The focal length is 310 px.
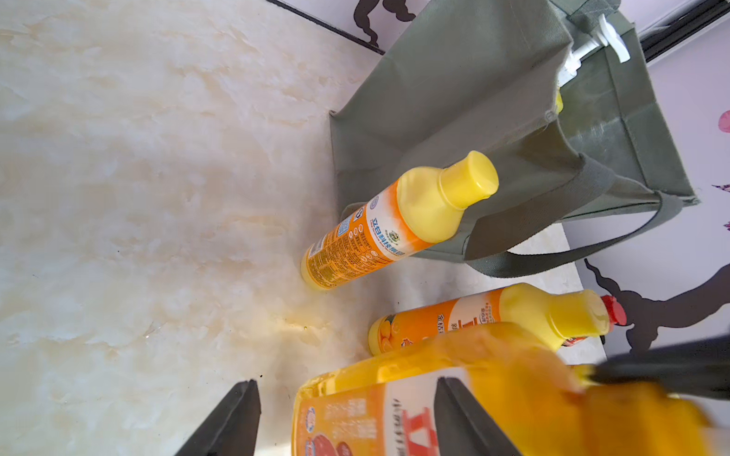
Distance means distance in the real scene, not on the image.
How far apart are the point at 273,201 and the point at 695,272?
2.745 ft

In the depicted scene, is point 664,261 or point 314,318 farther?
point 664,261

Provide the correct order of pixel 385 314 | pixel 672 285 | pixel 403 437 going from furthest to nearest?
pixel 672 285 → pixel 385 314 → pixel 403 437

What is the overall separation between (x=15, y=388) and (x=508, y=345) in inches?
12.85

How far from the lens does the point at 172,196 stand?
0.31 metres

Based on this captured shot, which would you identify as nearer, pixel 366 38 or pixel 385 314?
pixel 385 314

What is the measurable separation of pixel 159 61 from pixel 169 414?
35.0 cm

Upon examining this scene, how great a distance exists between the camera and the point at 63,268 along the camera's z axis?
242 mm

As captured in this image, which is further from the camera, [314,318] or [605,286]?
[605,286]

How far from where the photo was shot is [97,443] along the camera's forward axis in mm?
223

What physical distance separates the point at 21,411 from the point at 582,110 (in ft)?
1.96

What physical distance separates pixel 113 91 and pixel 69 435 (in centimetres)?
29.5

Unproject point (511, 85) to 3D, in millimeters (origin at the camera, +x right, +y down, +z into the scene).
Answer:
(129, -120, 286)

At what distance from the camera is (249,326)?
1.015 ft

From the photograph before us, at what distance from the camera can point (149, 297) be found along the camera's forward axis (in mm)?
270

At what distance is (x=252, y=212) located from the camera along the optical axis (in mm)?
351

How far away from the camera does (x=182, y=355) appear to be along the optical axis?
0.887 feet

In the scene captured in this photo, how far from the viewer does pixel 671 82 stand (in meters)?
0.72

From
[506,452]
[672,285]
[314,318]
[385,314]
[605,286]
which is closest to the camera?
[506,452]

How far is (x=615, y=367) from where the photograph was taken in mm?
115

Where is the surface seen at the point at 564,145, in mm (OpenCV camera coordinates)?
(133, -52, 217)

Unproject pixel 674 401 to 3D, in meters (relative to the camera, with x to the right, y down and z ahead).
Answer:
(0.094, 0.050, 0.102)

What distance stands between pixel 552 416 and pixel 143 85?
431mm
